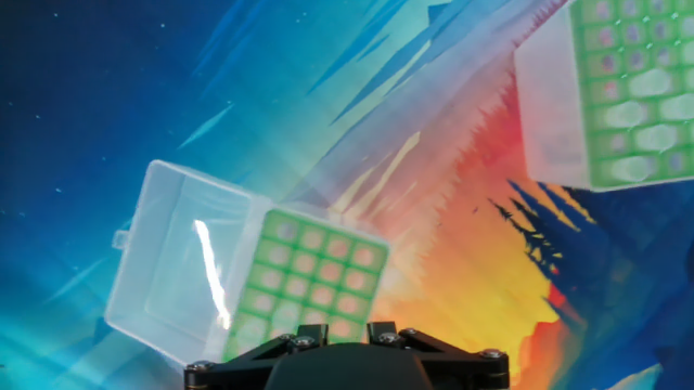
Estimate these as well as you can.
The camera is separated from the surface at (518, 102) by 439 mm.
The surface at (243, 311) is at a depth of 318 mm.
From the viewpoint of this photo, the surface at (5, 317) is 449 mm away.
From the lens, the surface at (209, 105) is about 440 mm away.
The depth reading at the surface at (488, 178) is 445 mm.
